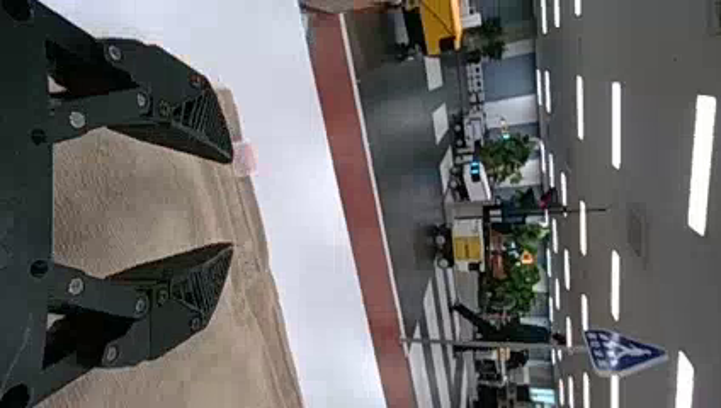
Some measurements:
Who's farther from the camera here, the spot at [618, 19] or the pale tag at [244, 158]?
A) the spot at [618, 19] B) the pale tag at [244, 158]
A
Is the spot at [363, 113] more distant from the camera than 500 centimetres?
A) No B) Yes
A
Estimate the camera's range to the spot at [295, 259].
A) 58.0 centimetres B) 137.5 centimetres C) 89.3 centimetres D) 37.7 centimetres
D
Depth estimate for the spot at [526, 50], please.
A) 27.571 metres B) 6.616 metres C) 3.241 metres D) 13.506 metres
D
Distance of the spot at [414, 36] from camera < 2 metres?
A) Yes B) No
B
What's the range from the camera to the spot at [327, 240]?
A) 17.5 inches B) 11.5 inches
A
